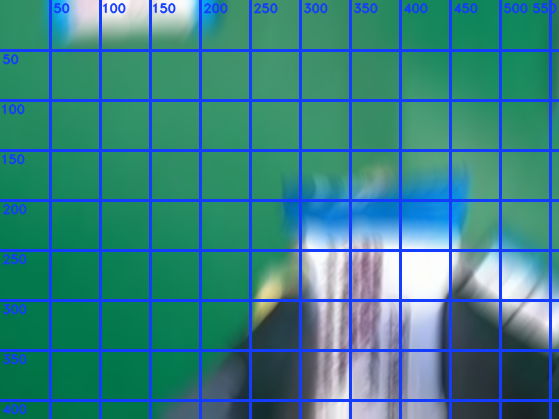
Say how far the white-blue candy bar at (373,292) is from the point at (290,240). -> 23.3 centimeters.
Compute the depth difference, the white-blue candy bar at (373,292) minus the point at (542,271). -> -20.0 centimeters.
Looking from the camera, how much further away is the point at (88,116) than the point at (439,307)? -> 24.6 centimeters.
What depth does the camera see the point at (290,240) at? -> 33.0 centimeters.
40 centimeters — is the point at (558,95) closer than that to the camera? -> Yes.
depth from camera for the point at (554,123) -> 27.5 centimeters.
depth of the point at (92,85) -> 33.4 centimeters.
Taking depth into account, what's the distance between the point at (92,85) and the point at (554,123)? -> 25.7 centimeters.
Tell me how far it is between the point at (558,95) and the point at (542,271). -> 9.6 centimeters.
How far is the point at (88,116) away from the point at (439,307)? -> 29.1 centimeters.
